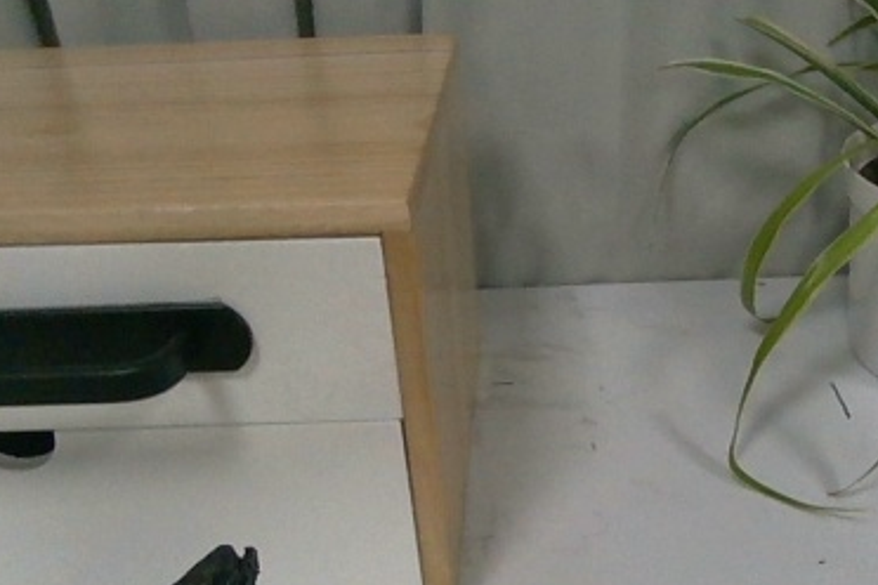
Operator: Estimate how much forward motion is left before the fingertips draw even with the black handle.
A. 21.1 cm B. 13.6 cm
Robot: A. 21.1 cm
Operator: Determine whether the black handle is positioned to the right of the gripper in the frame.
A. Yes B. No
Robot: B. No
